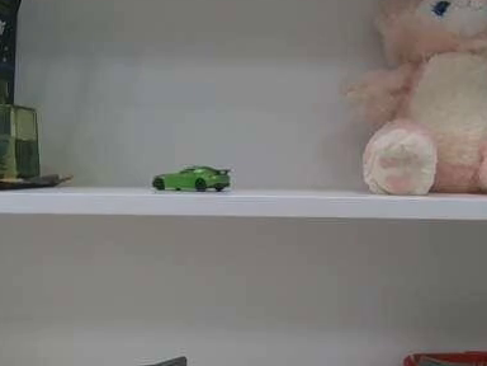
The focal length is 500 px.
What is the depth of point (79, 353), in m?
0.712
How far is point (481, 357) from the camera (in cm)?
69.8
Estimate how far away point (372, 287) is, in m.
0.692
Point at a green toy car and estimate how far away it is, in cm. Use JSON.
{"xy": [194, 177], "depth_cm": 48.9}
